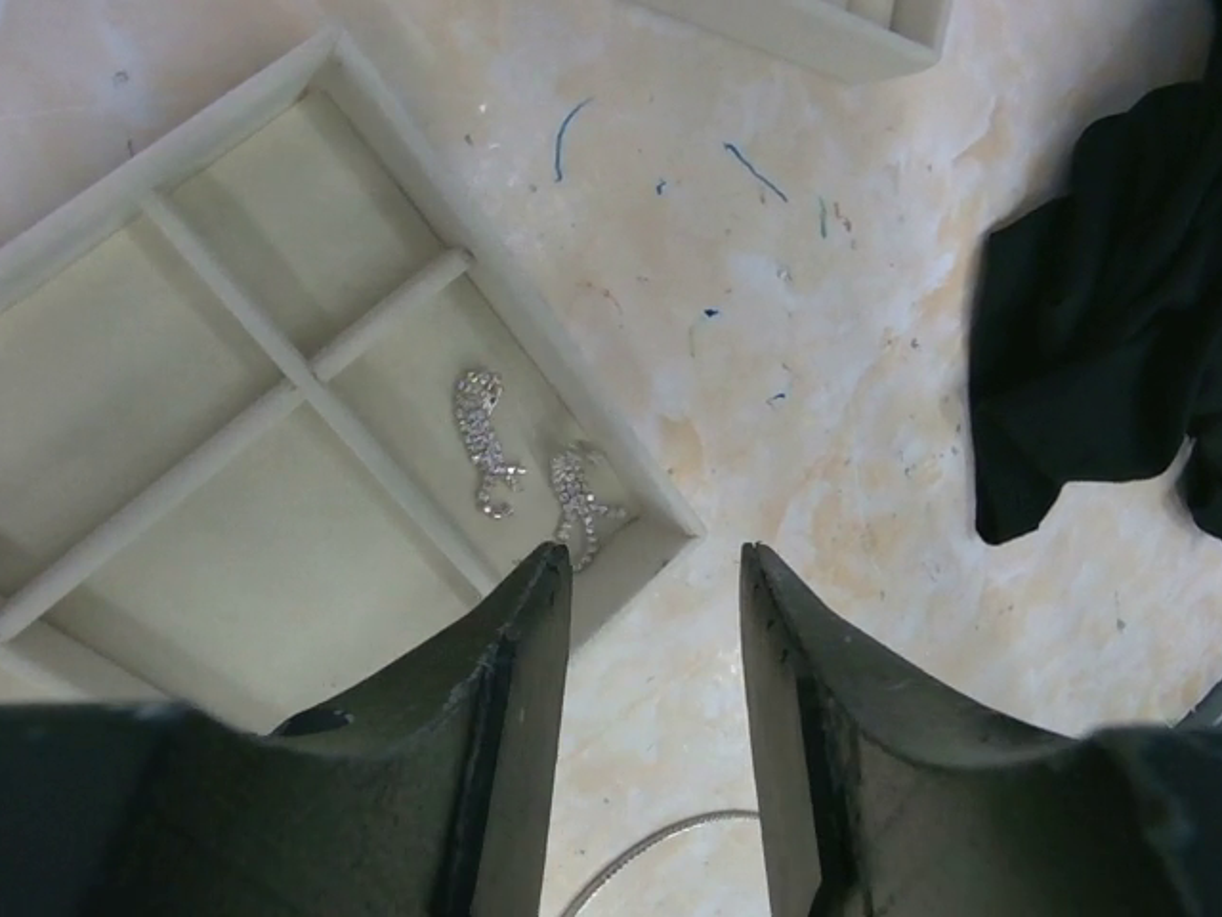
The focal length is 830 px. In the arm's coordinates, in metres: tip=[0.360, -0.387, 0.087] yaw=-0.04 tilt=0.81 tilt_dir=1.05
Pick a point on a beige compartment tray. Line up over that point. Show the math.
Beige compartment tray: at (153, 511)
Going straight down, the gripper lands at: (536, 493)
Error right in the image ≈ -0.083 m
Error up in the image ≈ 0.007 m (as if seen from straight overhead; perspective puts the point's pixel below the landing spot)
Image right, in the arm's axes = (cos(yaw), sin(yaw)) = (cos(-0.04), sin(-0.04)) = (0.999, -0.040)
Image up, in the arm's axes = (-sin(yaw), cos(yaw)) = (0.040, 0.999)
Move = error right × image right + error up × image up = -0.083 × (0.999, -0.040) + 0.007 × (0.040, 0.999) = (-0.083, 0.010) m
Target = tip + move = (0.360, -0.387) + (-0.083, 0.010) = (0.277, -0.377) m
Length of the move = √((-0.083)² + 0.010²) = 0.084 m
Already lined up (within 0.02 m)? 0.084 ≥ 0.02, so no
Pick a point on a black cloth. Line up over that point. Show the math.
Black cloth: at (1209, 297)
Going straight down, the gripper lands at: (536, 493)
Error right in the image ≈ 0.201 m
Error up in the image ≈ 0.052 m
Image right, in the arm's axes = (cos(yaw), sin(yaw)) = (cos(-0.04), sin(-0.04)) = (0.999, -0.040)
Image up, in the arm's axes = (-sin(yaw), cos(yaw)) = (0.040, 0.999)
Move = error right × image right + error up × image up = 0.201 × (0.999, -0.040) + 0.052 × (0.040, 0.999) = (0.203, 0.044) m
Target = tip + move = (0.360, -0.387) + (0.203, 0.044) = (0.563, -0.343) m
Length of the move = √(0.203² + 0.044²) = 0.208 m
Already lined up (within 0.02 m)? 0.208 ≥ 0.02, so no
